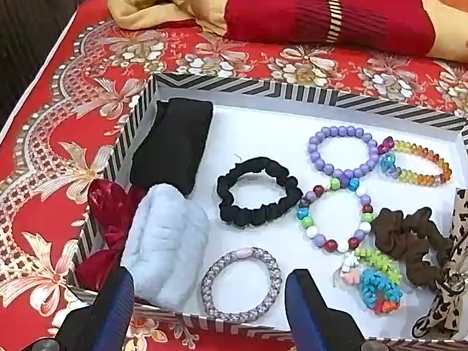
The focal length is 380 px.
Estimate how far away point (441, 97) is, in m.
0.387
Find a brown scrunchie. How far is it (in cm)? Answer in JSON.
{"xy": [404, 240], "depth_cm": 26.1}
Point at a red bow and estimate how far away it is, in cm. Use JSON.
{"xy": [111, 206], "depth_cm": 27.0}
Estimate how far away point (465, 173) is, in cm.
31.1
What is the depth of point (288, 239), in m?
0.289
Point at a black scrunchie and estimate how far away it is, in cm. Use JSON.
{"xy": [230, 212], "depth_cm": 29.0}
